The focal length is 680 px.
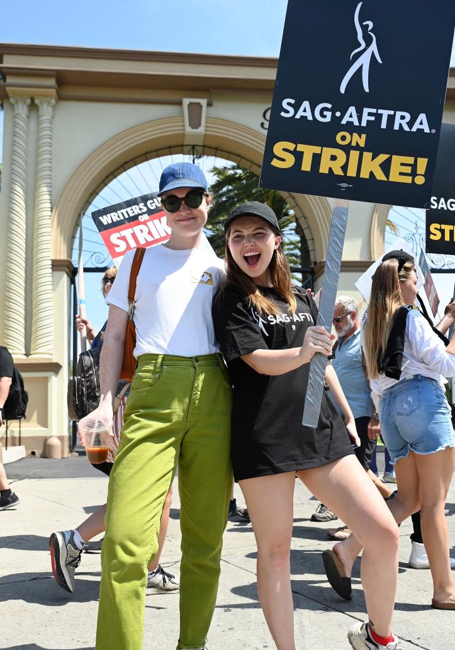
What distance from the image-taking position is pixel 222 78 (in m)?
16.2

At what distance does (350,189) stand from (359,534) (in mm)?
1291

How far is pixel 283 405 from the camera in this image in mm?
2392

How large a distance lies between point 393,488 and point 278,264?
5.40 m

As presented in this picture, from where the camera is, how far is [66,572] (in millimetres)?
3382

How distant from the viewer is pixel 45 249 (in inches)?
608

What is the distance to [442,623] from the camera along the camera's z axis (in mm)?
3164

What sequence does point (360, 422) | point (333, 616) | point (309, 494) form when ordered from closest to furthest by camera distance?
point (333, 616) → point (360, 422) → point (309, 494)

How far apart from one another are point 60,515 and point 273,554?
4.26 m

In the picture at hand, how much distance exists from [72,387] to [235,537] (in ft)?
6.39

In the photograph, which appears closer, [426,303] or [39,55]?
[426,303]

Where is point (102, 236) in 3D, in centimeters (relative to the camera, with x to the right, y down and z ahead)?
(-116, -81, 630)

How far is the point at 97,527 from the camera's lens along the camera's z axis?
368 centimetres

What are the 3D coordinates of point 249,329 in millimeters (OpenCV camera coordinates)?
(78, 17, 2386)

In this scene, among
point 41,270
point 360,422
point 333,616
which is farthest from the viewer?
point 41,270

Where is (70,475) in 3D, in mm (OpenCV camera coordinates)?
(-2307, 2211, 9840)

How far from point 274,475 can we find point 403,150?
1350 millimetres

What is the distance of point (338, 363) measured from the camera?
5724 mm

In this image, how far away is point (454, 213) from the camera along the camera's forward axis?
4.98m

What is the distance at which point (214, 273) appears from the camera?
267 cm

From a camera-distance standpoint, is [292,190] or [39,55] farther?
[39,55]

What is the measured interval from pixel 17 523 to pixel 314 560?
274 cm

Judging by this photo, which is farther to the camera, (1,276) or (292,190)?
(1,276)
